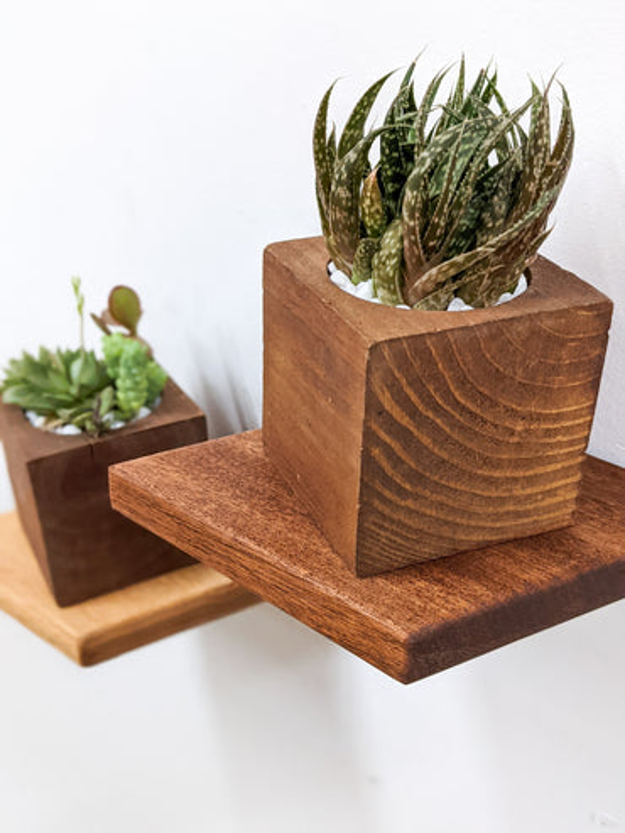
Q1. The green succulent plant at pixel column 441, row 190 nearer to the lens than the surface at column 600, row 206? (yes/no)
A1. Yes.

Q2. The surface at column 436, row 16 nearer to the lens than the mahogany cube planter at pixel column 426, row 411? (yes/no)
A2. No.

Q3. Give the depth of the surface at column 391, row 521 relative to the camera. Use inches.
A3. Roughly 19.7in.

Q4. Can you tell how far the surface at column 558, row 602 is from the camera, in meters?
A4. It's about 0.509m away.

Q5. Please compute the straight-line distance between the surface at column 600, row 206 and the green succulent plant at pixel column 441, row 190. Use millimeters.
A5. Just about 98mm.

